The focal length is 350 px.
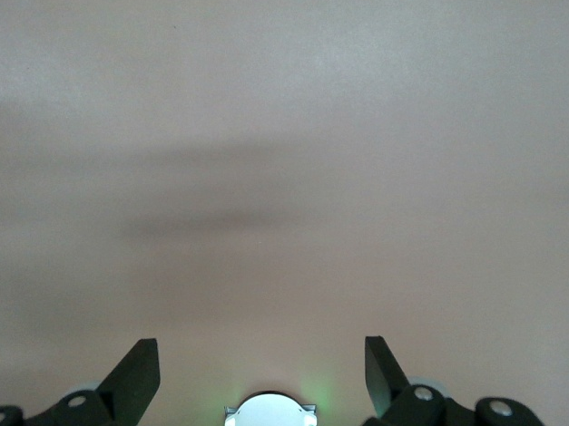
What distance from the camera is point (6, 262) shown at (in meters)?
0.62

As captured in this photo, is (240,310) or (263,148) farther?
(240,310)

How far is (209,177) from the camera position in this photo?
0.58m

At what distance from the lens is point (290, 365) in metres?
0.69

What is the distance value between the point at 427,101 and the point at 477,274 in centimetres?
32.1

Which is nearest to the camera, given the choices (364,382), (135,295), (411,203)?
(411,203)

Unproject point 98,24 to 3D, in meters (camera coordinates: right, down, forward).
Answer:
(-0.271, -0.274, 0.508)

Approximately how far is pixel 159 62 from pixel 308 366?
60.2 cm

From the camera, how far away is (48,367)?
0.70 meters

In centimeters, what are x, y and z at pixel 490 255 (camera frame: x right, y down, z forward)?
(36.2, 7.4, 61.2)

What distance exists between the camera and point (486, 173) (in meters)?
0.57

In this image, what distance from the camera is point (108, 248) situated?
2.011 feet

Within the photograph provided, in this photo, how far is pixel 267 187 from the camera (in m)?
0.58

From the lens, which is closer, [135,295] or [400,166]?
[400,166]

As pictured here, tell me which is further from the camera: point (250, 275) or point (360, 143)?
point (250, 275)

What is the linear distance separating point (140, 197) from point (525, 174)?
2.089ft

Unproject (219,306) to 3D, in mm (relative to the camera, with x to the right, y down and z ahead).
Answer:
(-121, 173, 647)

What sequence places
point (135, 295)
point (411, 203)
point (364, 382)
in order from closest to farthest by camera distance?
point (411, 203) < point (135, 295) < point (364, 382)

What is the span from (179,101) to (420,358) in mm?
643

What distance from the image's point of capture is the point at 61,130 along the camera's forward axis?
0.55 meters

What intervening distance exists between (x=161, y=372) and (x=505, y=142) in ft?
2.46

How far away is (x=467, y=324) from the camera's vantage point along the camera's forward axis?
65.6 cm

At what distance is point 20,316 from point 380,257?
0.68m
